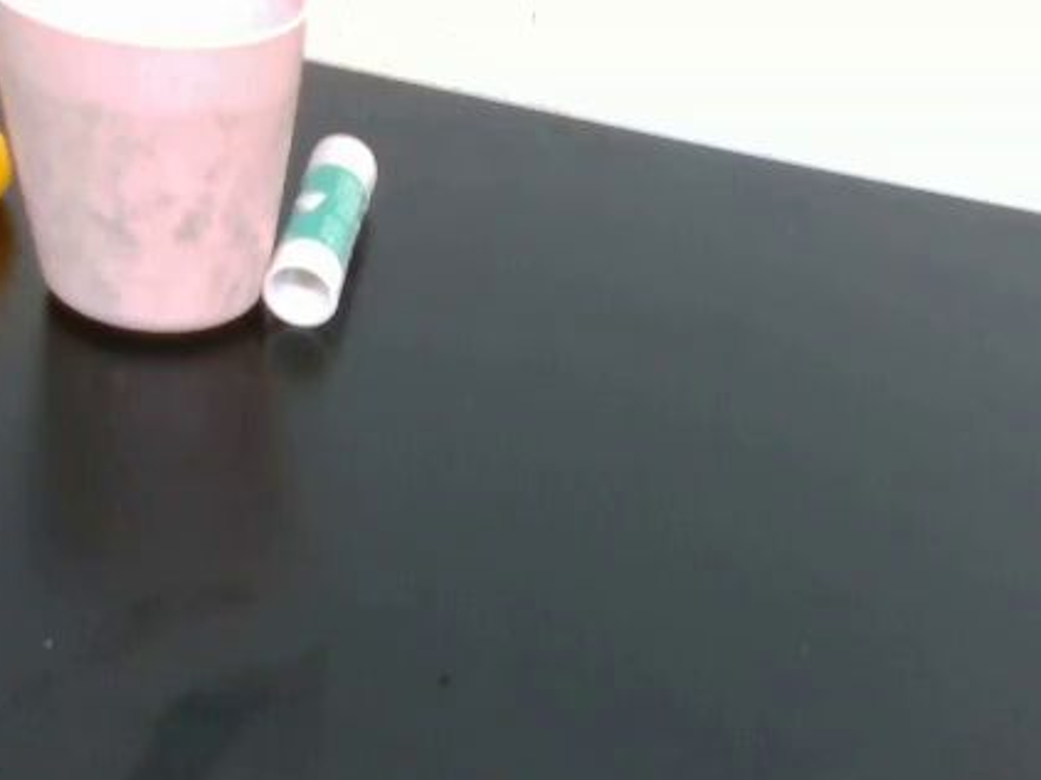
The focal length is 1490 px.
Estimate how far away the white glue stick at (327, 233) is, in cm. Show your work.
Actual size ≈ 1.9 cm
Endpoints: (291, 221), (354, 242)
Apparent size = √((354 - 291)² + (242 - 221)²) = 66 px
Distance = focal length · actual size / apparent size = 1490 · 1.9 / 66 = 42.9 cm
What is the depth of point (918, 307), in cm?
52.6
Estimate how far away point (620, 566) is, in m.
0.373
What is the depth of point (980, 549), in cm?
41.4
